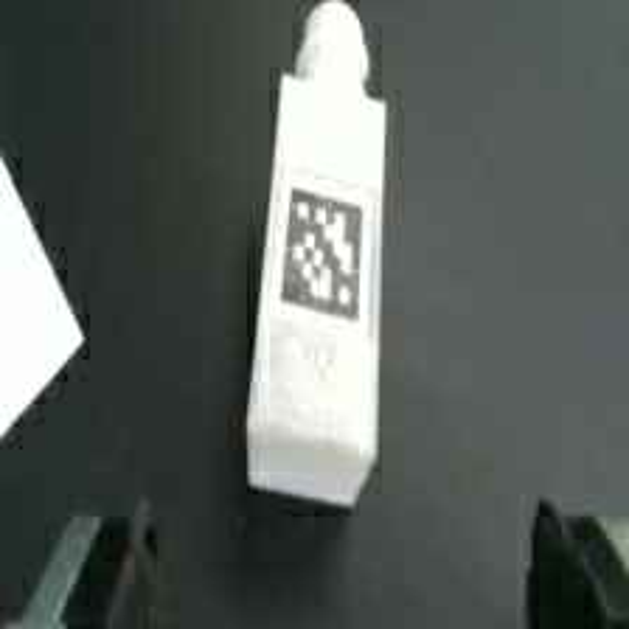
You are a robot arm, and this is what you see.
How far off is the surface at (85, 102) from whoever took this picture (centimetres)?
Answer:
The depth is 15 centimeters.
Work out how far the surface at (113, 99) is from the surface at (419, 372). Give it in centimetres.
Answer:
Somewhere around 12 centimeters.
Any idea how far the surface at (307, 245) is from the surface at (85, 102) (centimetres)?
Answer:
Estimated: 9 centimeters.
